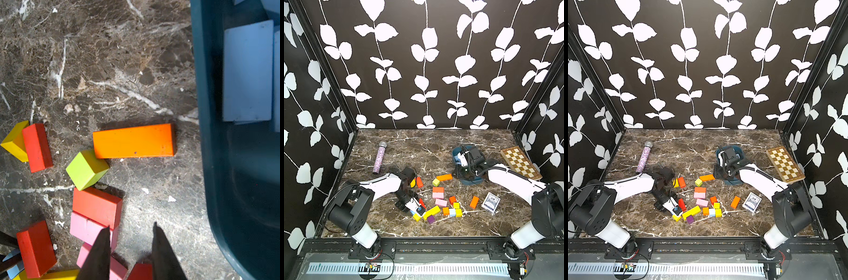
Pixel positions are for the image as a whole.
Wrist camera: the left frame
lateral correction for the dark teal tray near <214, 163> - Right by 5.0 centimeters
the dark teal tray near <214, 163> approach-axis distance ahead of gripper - 2.5 centimeters
